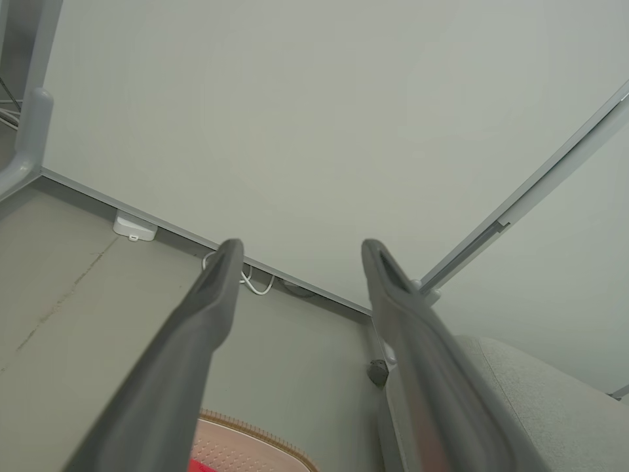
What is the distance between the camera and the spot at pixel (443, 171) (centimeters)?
71.0 centimeters or so.
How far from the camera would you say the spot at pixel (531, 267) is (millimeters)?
The depth is 880 millimeters.
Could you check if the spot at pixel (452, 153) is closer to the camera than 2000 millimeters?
yep
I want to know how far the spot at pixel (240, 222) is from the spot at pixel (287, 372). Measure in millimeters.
~361 millimeters
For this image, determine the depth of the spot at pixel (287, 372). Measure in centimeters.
Roughly 73.4 centimeters from the viewpoint.
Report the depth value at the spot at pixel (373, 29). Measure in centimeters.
54.6 centimeters from the camera.
